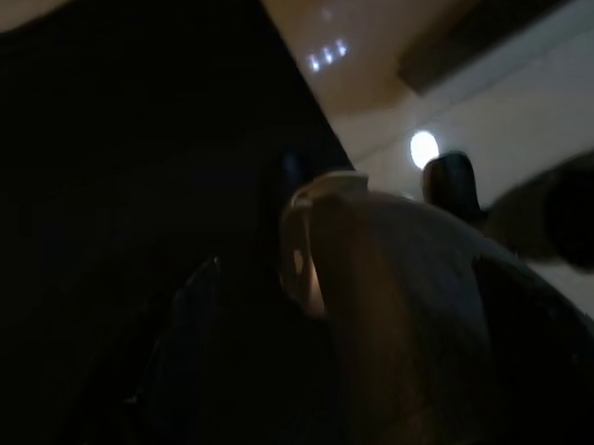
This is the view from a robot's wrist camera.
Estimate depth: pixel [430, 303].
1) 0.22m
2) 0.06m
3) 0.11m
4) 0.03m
3)
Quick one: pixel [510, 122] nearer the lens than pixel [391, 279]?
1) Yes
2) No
2)
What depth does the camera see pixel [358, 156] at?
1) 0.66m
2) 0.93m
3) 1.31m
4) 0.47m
1)
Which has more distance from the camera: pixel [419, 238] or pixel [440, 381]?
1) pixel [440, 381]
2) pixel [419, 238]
2)
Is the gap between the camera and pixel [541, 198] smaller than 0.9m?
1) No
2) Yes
2)
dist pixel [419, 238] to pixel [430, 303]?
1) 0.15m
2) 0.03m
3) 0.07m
2)
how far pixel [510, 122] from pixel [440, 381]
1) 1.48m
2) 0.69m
2)
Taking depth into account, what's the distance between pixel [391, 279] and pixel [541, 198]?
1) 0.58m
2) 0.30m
2)
